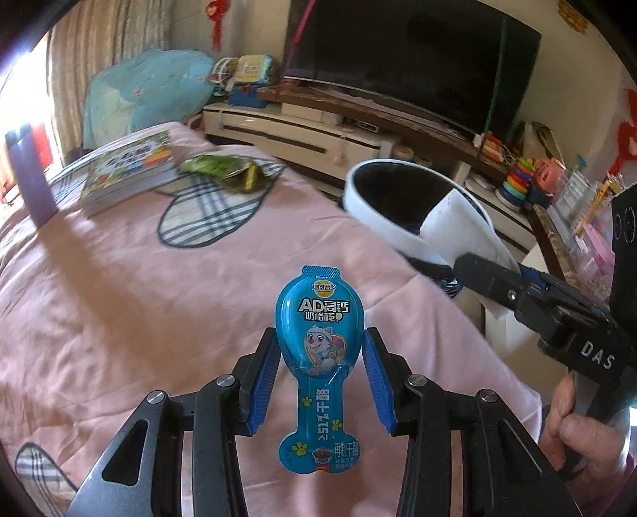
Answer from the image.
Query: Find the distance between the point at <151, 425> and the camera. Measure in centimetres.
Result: 4.8
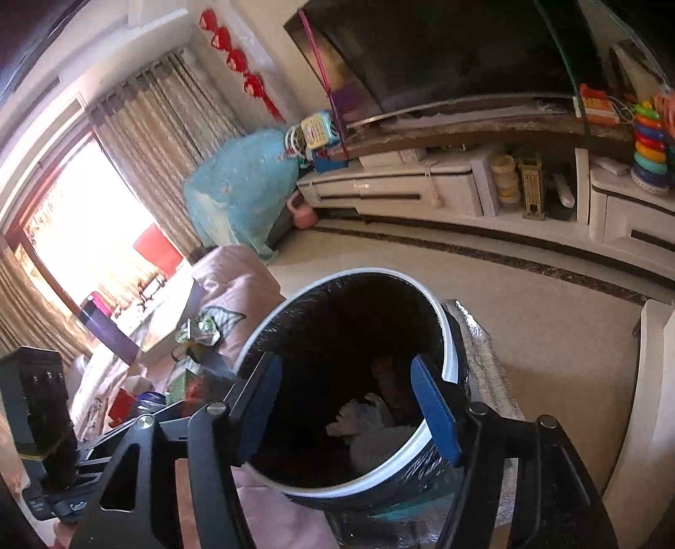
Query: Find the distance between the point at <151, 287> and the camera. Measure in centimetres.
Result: 273.0
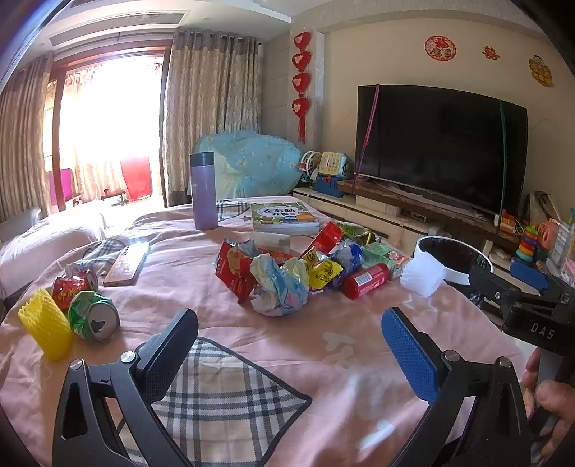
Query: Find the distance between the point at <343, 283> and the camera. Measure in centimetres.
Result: 33.2
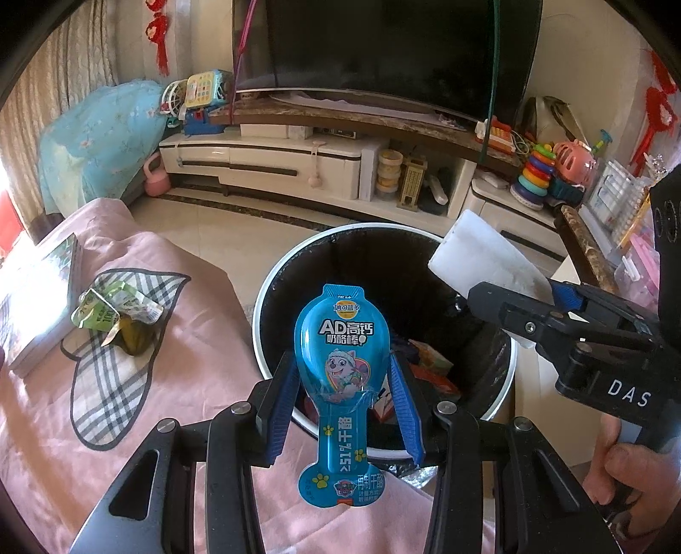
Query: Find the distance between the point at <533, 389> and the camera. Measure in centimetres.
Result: 59.9
